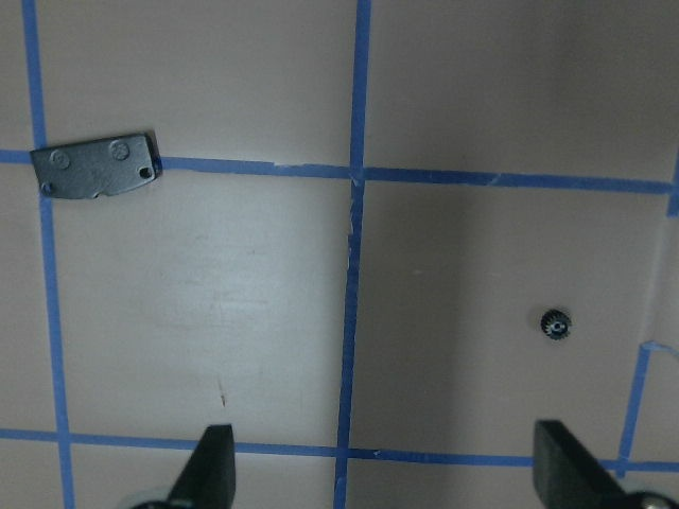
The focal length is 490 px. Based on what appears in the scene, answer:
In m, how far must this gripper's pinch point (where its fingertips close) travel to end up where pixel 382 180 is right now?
0.24

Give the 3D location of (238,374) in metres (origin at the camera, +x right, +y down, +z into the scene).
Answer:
(-0.087, 0.099, 0.411)

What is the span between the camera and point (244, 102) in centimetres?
36.1

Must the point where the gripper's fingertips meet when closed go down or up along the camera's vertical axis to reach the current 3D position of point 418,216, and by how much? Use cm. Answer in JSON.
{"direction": "up", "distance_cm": 8.8}

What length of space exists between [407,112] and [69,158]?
0.825 ft

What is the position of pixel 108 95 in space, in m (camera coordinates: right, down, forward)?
(-0.171, -0.118, 0.361)

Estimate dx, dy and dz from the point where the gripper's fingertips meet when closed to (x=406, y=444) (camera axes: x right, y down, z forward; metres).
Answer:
(0.043, 0.105, 0.264)

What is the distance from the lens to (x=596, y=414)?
41.6 cm

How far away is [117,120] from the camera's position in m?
0.36

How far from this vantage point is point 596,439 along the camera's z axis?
0.42 meters

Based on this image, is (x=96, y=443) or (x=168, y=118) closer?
(x=168, y=118)

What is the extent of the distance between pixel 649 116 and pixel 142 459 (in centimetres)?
49.5

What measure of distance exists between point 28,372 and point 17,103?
219 millimetres

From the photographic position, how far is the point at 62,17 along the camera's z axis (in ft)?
1.15

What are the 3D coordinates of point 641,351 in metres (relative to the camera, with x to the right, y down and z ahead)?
(0.245, 0.078, 0.403)

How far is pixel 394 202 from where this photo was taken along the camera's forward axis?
14.82 inches

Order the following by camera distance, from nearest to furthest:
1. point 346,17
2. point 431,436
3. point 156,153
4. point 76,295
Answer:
1. point 346,17
2. point 156,153
3. point 76,295
4. point 431,436

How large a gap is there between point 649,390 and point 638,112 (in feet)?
0.75

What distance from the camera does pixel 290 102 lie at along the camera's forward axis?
1.183 feet

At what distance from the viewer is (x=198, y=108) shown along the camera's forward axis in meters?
0.36

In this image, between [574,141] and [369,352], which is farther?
[369,352]

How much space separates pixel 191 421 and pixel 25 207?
0.714ft

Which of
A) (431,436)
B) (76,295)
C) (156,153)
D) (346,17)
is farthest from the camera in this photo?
(431,436)

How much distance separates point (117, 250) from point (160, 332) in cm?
7.4

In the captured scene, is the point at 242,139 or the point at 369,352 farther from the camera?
the point at 369,352

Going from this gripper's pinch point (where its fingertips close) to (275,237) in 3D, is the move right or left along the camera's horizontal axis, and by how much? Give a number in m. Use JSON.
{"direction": "left", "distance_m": 0.065}

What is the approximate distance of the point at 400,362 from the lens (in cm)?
40.7
